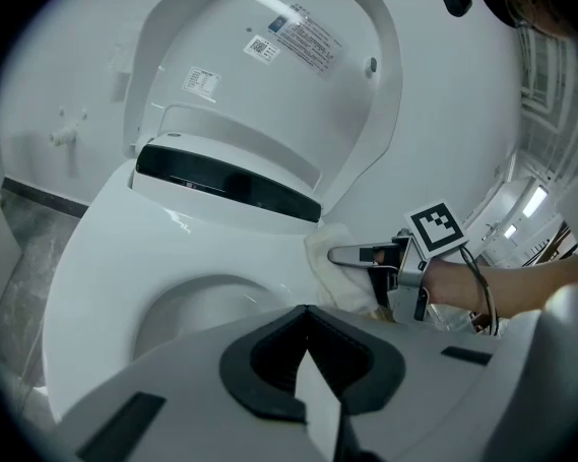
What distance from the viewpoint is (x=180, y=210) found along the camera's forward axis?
0.573 feet

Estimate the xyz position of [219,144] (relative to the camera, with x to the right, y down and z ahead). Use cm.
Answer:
(-11.9, -14.5, 23.2)

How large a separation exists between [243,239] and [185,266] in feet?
0.275

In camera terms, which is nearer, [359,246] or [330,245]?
[359,246]

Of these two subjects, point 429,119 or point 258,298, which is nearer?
point 258,298

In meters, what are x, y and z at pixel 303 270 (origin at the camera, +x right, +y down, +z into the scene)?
(0.023, 0.065, 0.245)

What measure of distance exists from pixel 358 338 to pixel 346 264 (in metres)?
0.162

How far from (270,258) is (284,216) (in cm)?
7.0

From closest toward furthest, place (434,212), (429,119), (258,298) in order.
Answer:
(434,212) < (258,298) < (429,119)

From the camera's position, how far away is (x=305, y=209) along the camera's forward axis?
271 mm

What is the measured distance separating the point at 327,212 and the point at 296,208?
0.096m

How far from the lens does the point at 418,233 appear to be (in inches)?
5.73

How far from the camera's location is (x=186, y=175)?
0.561ft

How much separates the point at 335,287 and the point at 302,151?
256mm

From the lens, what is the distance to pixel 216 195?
19.0 centimetres

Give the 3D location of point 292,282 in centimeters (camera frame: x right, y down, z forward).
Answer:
(0.4, 7.9, 22.7)

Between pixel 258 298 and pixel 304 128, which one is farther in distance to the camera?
pixel 258 298

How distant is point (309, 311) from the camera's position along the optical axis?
9.7cm

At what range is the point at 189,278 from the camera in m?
0.164

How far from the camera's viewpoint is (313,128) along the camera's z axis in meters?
0.260

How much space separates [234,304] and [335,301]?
229 millimetres

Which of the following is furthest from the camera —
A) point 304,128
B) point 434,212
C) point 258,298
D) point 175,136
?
point 258,298

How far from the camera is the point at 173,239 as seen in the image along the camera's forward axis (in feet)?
0.529
